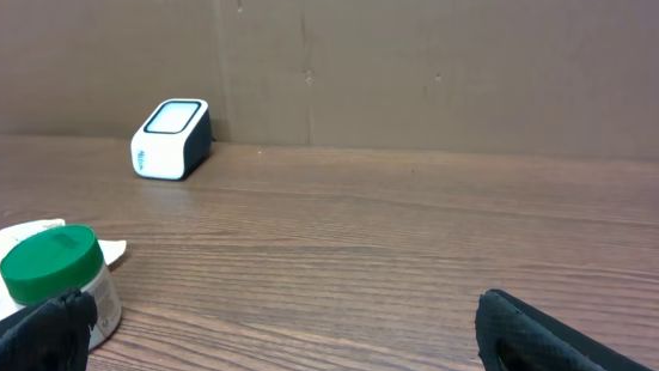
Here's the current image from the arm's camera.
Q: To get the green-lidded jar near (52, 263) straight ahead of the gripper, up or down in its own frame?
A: To aim directly at the green-lidded jar near (52, 263), the end effector must shift, in its own frame, down.
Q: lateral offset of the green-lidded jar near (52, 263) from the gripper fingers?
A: Roughly 0.174 metres left for the green-lidded jar near (52, 263).
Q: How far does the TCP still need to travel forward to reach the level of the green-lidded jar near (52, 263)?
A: About 0.151 metres.
